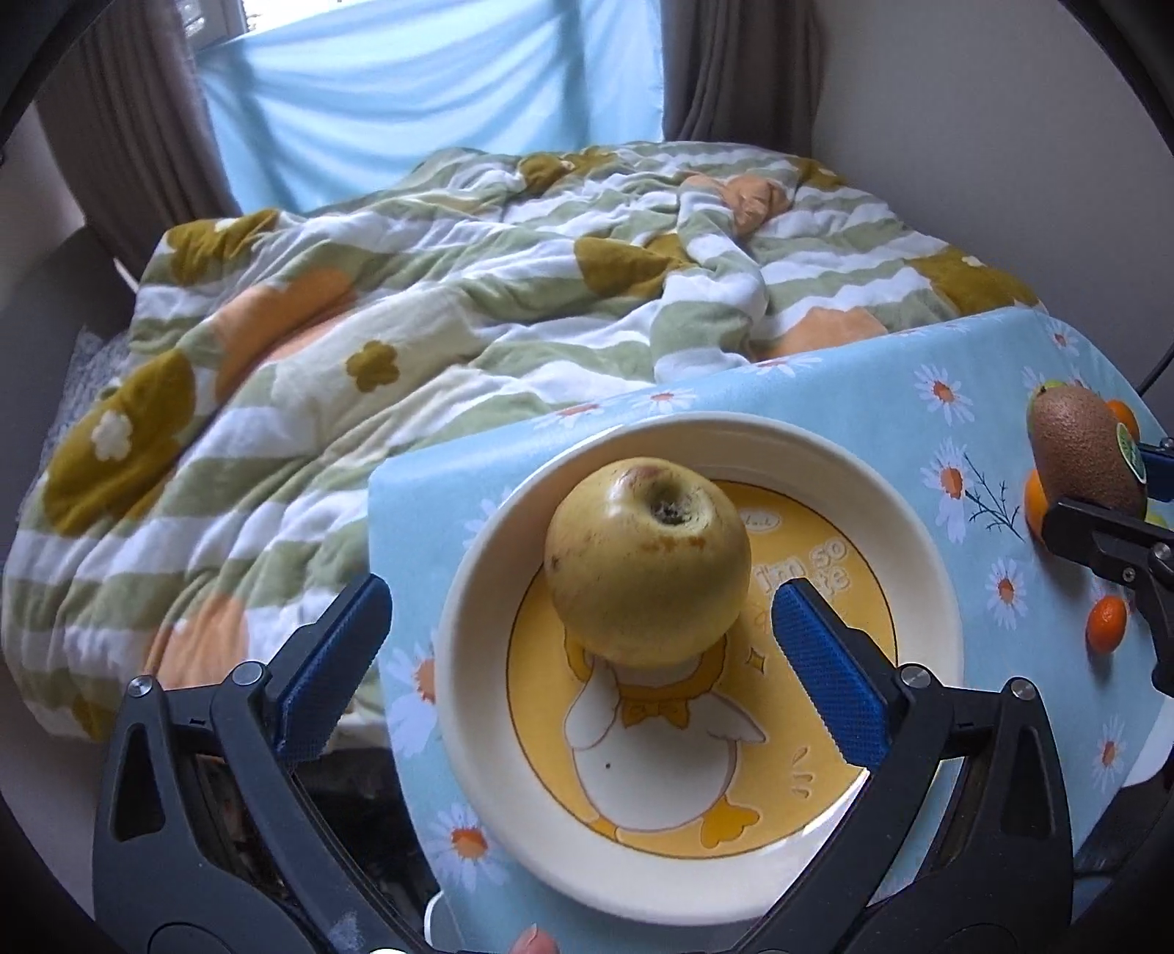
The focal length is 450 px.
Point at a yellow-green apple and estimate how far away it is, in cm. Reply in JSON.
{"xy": [650, 566], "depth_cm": 12.1}
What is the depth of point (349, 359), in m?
0.49
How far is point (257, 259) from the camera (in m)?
0.54
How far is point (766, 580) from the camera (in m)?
0.17
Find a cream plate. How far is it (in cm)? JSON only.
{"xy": [932, 588], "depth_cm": 13.6}
